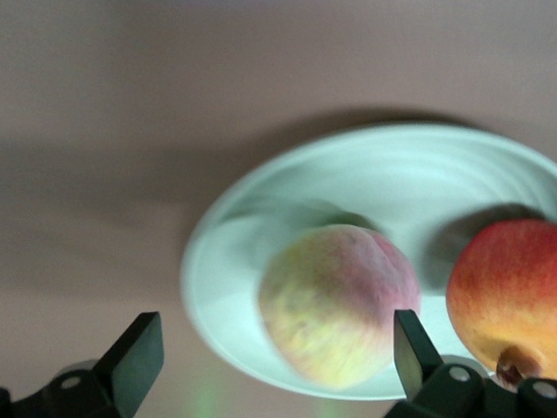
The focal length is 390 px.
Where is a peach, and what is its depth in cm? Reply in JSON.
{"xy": [332, 291], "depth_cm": 16.9}
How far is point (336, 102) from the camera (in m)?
0.182
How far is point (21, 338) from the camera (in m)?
0.294
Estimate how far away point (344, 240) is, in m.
0.186
